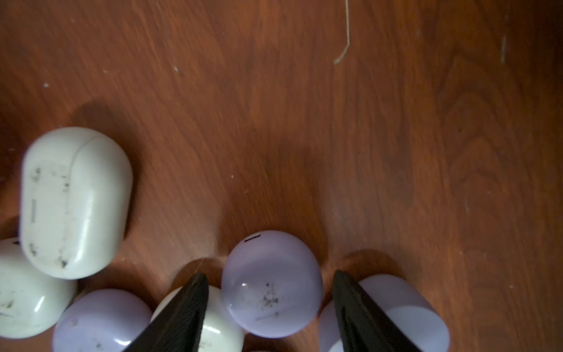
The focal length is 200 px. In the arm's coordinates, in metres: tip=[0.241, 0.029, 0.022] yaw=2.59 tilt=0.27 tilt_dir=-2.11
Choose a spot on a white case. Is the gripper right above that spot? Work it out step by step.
White case: pixel (213, 329)
Going straight down, the gripper lands at: (274, 286)
Gap right in the picture ≈ -0.029 m
Gap up in the picture ≈ -0.018 m
Picture right, in the arm's axes = (cos(yaw), sin(yaw)) = (cos(2.59), sin(2.59)) = (-0.852, 0.524)
Picture up, in the arm's axes = (-sin(yaw), cos(yaw)) = (-0.524, -0.852)
Move = gap right × picture right + gap up × picture up = -0.029 × (-0.852, 0.524) + (-0.018) × (-0.524, -0.852) = (0.034, 0.000) m
Goal = tip + move = (0.241, 0.029) + (0.034, 0.000) = (0.275, 0.029) m
Distance to move = √(0.034² + 0.000²) = 0.034 m
Lined up (within 0.02 m)? 0.034 ≥ 0.02, so no
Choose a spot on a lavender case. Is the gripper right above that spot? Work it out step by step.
Lavender case: pixel (271, 287)
Going straight down, the gripper lands at: (274, 286)
Gap right in the picture ≈ -0.001 m
Gap up in the picture ≈ 0.007 m
Picture right, in the arm's axes = (cos(yaw), sin(yaw)) = (cos(2.59), sin(2.59)) = (-0.852, 0.524)
Picture up, in the arm's axes = (-sin(yaw), cos(yaw)) = (-0.524, -0.852)
Move = gap right × picture right + gap up × picture up = -0.001 × (-0.852, 0.524) + 0.007 × (-0.524, -0.852) = (-0.003, -0.006) m
Goal = tip + move = (0.241, 0.029) + (-0.003, -0.006) = (0.238, 0.023) m
Distance to move = √((-0.003)² + (-0.006)²) = 0.007 m
Lined up (within 0.02 m)? 0.007 < 0.02, so yes
